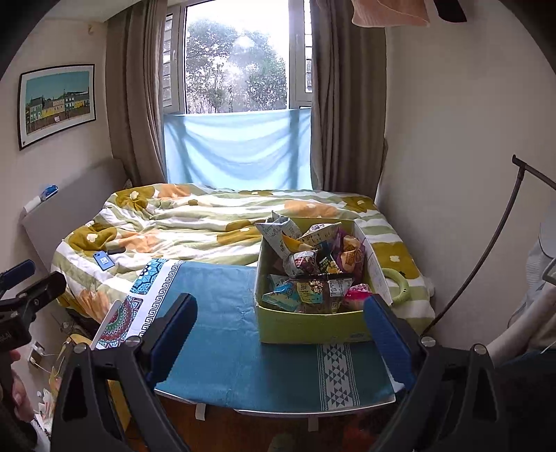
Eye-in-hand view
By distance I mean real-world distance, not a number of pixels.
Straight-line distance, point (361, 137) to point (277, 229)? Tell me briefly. About 1254 mm, straight-line.
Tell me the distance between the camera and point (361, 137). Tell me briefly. Maybe 1323 mm.
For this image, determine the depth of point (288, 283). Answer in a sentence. The camera is 416 mm from point (288, 283).
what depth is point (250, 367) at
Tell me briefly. Looks like 345 mm.
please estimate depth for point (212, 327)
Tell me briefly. Approximately 417 mm.
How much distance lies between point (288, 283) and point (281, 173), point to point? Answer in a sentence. That's roughly 1362 mm.
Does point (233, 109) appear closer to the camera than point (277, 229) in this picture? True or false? false
